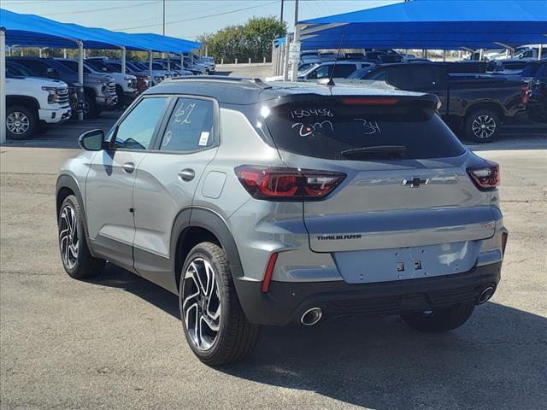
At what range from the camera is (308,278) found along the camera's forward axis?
3596 millimetres

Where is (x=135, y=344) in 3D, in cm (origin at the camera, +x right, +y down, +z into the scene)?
(-95, 96, 463)

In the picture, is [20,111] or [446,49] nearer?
[20,111]

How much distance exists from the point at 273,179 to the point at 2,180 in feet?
30.1

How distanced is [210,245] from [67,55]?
190ft

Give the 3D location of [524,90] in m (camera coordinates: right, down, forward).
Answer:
(5.81, -2.64, 15.62)

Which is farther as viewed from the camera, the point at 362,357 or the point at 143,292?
the point at 143,292

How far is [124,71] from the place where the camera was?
89.8ft

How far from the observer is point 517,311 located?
529 cm

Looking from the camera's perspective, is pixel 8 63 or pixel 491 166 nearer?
pixel 491 166

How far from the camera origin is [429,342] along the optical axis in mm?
4680

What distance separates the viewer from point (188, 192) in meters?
4.25

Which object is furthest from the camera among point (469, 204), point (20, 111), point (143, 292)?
point (20, 111)

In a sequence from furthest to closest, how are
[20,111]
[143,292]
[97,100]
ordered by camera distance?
1. [97,100]
2. [20,111]
3. [143,292]

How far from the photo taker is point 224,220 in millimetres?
3859

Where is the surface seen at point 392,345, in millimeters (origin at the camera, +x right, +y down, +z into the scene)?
(815, 962, 4613)

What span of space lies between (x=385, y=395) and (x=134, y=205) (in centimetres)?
225

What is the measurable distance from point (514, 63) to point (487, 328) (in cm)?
2116

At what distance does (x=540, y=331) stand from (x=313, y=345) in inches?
66.0

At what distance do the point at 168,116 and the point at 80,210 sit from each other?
1.42 meters

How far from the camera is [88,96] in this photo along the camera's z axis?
877 inches

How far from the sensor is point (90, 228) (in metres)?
5.64

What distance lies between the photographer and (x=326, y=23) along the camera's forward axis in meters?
17.3
